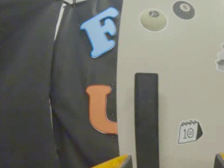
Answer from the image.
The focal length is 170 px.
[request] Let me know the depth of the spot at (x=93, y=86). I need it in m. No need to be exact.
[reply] It's roughly 0.97 m from the lens.
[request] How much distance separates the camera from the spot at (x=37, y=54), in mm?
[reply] It's about 968 mm away.
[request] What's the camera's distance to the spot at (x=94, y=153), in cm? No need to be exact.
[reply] Close to 90 cm.
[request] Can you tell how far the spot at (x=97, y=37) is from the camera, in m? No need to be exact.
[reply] The depth is 1.01 m.
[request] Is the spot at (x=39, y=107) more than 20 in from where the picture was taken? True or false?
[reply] True.
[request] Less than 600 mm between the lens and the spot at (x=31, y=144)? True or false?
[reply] False.
